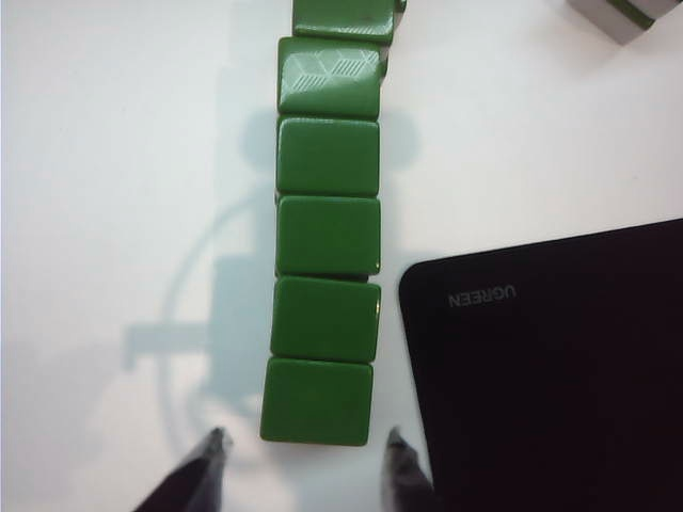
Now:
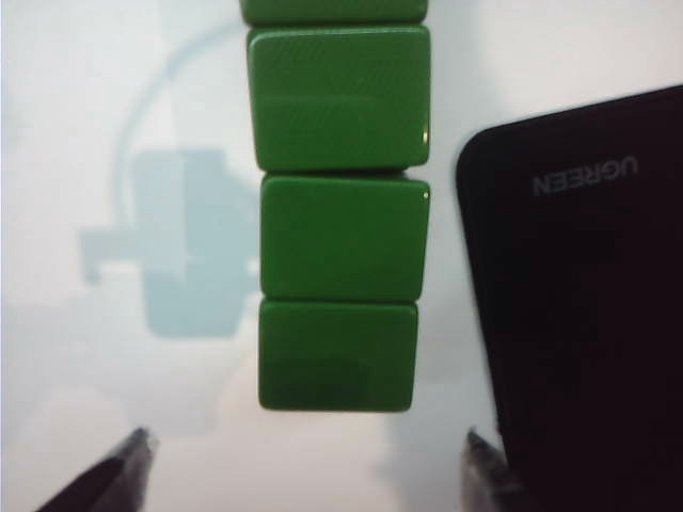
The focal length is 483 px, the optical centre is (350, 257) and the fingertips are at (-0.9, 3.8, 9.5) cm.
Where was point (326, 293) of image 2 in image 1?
[313, 353]
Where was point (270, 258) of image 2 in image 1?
[279, 330]
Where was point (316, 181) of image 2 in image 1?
[312, 280]
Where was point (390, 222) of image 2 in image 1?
[356, 308]
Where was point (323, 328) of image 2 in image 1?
[310, 378]
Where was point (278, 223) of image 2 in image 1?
[286, 306]
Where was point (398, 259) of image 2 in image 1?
[360, 333]
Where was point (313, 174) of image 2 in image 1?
[310, 276]
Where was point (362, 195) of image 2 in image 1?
[340, 290]
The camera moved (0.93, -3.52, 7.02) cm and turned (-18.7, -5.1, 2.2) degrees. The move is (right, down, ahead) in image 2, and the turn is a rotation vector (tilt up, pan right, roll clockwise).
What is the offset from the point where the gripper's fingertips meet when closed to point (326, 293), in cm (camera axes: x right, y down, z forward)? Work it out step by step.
In image 1: (313, 353)
Lens distortion: small
Without the rotation = (313, 353) rotated by (18.7, 5.1, -2.2) degrees = (357, 194)
Disparity in y = 194 - 293 = -99 px
Pixels from centre = 194 - 257 = -63 px
Depth = (focal length * move down - pixels from centre * move ahead) / disparity = (483 * (-3.52) - (-63) * 7.02) / (-99) = (-1700.16 - (-442.26)) / (-99) = -1257.9 / (-99) = 12.7 cm
Right of the camera = (x - centre x) * depth / focal length = (326 - 350) * 12.7 / 483 = -0.6 cm
Down from the camera = (y - centre y) * depth / focal length = (293 - 257) * 12.7 / 483 = 0.9 cm
From the fingertips = (right, down, depth) - fingertips = (-0.6, 0.9, 12.7) - (-0.9, 3.8, 9.5) = (0.3, -2.9, 3.2) cm
Between the fingers? no
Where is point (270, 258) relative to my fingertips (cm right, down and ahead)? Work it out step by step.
In image 1: (279, 330)
Lens distortion: small
Without the rotation = (279, 330) rotated by (18.7, 5.1, -2.2) degrees = (322, 173)
Disparity in y = 173 - 258 = -85 px
Pixels from centre = 173 - 257 = -84 px
Depth = (focal length * move down - pixels from centre * move ahead) / disparity = (483 * (-3.52) - (-84) * 7.02) / (-85) = (-1700.16 - (-589.68)) / (-85) = -1110.48 / (-85) = 13.1 cm
Right of the camera = (x - centre x) * depth / focal length = (270 - 350) * 13.1 / 483 = -2.2 cm
Down from the camera = (y - centre y) * depth / focal length = (258 - 257) * 13.1 / 483 = 0.0 cm
From the fingertips = (right, down, depth) - fingertips = (-2.2, 0.0, 13.1) - (-0.9, 3.8, 9.5) = (-1.3, -3.8, 3.6) cm
Between the fingers? no
